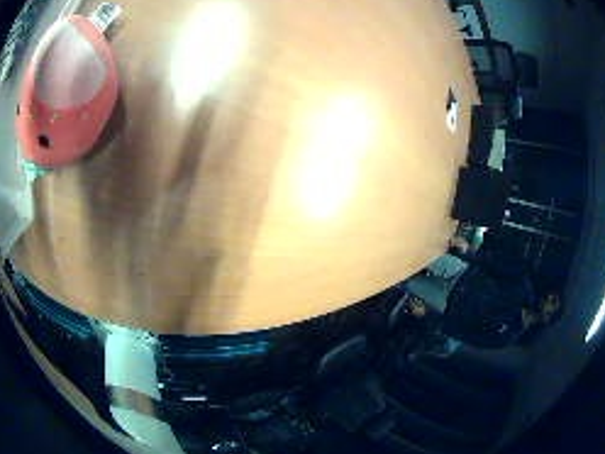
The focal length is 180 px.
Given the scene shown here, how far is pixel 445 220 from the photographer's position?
779 millimetres

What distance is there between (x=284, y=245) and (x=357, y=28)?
1.254 ft

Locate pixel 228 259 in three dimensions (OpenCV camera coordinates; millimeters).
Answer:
(-97, 47, 238)

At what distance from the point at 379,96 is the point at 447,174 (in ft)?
1.925

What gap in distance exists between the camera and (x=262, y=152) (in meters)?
0.201

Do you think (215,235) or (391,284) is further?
(391,284)

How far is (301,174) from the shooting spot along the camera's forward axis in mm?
242

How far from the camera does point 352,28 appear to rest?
0.560ft

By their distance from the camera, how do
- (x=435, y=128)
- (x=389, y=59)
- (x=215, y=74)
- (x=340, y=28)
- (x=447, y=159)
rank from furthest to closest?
(x=447, y=159) → (x=435, y=128) → (x=389, y=59) → (x=340, y=28) → (x=215, y=74)

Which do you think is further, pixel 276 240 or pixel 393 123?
pixel 393 123

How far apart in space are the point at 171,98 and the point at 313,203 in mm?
227

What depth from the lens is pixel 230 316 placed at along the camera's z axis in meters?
0.281

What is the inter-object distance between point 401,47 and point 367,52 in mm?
143

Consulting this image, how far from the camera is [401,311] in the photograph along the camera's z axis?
1.697 m

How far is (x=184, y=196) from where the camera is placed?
177 mm

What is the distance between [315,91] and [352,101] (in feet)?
0.241

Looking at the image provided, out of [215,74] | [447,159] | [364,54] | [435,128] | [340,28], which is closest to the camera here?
[215,74]

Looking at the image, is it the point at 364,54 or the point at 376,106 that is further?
the point at 376,106

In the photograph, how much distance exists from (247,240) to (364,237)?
252 millimetres

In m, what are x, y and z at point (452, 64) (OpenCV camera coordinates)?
(0.638, -0.618, 0.396)

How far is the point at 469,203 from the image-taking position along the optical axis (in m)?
0.694

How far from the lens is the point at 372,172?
1.052 feet

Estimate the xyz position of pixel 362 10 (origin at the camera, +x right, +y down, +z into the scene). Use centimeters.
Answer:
(10.6, -36.7, 15.9)
